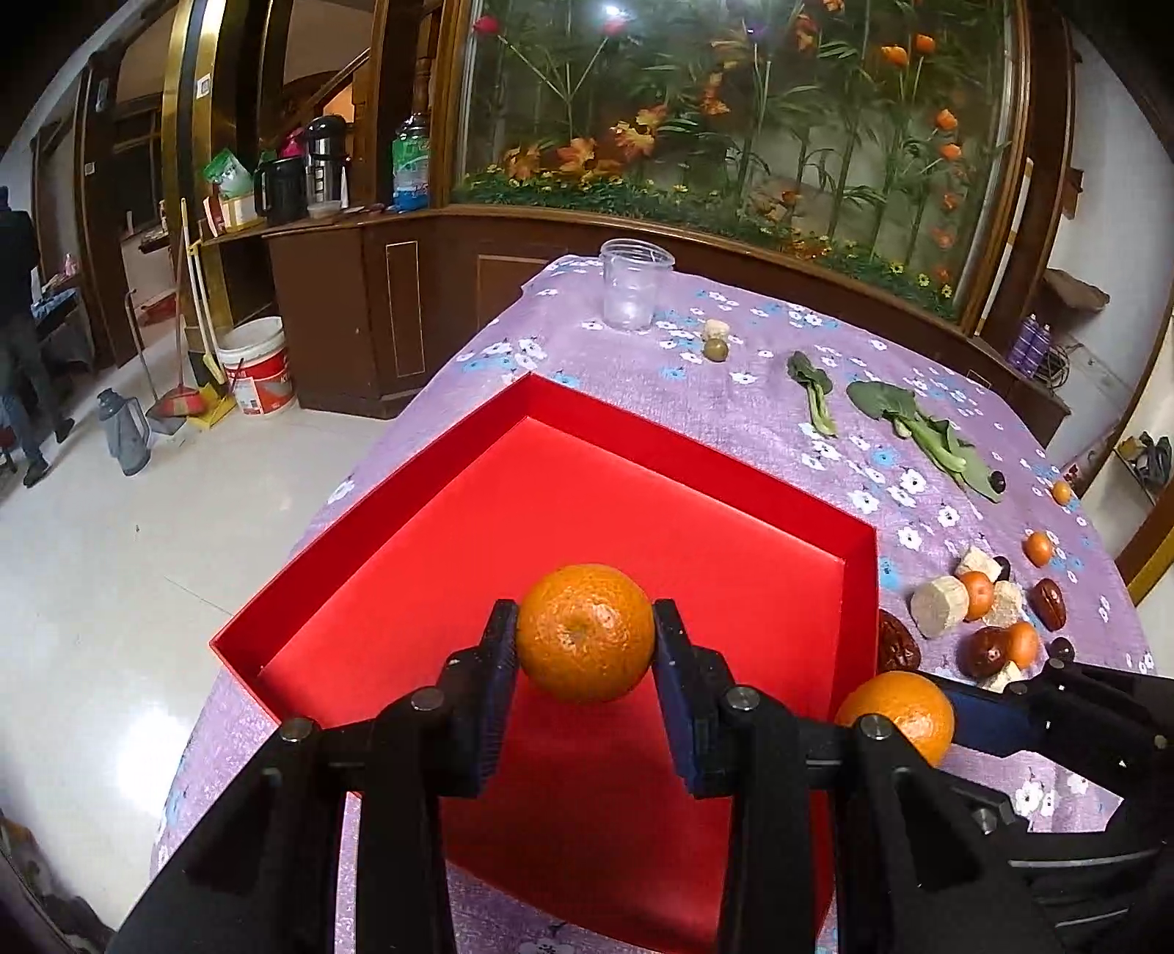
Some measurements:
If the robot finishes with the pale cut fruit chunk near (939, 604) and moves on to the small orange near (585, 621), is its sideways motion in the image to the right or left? left
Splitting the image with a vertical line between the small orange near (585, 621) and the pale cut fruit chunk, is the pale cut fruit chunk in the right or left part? right
